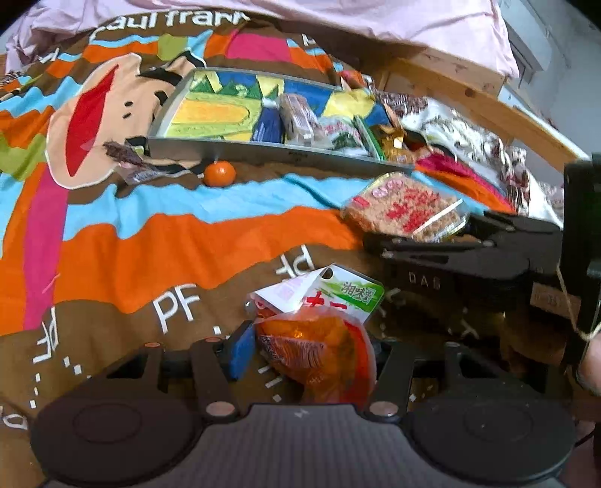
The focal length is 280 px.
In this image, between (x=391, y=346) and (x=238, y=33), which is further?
(x=238, y=33)

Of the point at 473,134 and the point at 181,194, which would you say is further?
the point at 473,134

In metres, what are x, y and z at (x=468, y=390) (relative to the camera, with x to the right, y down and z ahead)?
(0.045, 0.036, 0.061)

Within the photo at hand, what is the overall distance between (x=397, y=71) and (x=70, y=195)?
32.00 inches

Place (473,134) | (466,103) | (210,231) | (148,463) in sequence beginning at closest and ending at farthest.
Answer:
(148,463) < (210,231) < (473,134) < (466,103)

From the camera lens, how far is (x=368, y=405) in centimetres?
6.2

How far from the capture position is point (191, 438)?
0.05m

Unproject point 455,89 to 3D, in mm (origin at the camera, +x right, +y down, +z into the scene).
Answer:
(349, -394, 475)

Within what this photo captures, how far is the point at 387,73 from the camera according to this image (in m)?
0.66

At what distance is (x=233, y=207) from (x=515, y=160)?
46.0 cm

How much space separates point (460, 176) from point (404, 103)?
27.3cm

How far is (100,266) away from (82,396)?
0.12m

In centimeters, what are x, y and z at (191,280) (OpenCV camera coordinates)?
(-7.0, 1.2, 16.6)

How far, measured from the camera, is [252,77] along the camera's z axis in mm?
422

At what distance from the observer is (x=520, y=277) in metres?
0.10

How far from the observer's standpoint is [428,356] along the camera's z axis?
0.09 m

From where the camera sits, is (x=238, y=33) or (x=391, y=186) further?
(x=238, y=33)

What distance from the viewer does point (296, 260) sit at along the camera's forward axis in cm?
19.6

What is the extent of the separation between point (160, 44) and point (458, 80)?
63.6 centimetres

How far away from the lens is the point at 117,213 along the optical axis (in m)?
0.18

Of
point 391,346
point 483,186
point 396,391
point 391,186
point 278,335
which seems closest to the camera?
point 396,391

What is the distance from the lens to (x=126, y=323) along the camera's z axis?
0.423 ft

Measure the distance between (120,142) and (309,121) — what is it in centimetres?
24.8
